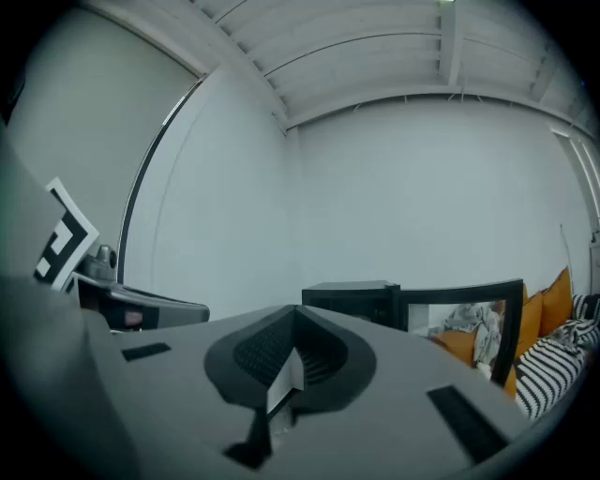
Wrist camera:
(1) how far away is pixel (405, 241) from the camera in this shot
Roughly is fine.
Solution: 83 centimetres
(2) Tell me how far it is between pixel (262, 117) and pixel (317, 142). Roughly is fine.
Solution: 60 centimetres
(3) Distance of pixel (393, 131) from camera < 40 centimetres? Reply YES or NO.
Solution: NO
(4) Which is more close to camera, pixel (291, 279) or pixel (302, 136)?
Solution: Pixel (291, 279)
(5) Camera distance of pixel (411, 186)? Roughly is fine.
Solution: 85 centimetres
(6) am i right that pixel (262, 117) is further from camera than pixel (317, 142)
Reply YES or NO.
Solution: NO
